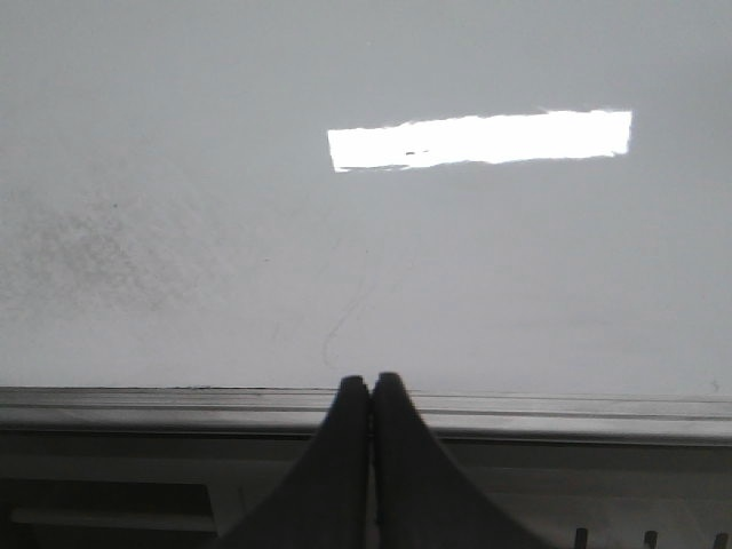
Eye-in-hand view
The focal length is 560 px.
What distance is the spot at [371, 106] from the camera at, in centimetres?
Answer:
Roughly 32.1 centimetres.
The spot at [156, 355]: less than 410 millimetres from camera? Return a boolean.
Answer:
True
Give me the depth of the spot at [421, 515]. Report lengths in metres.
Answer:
Close to 0.067 metres.
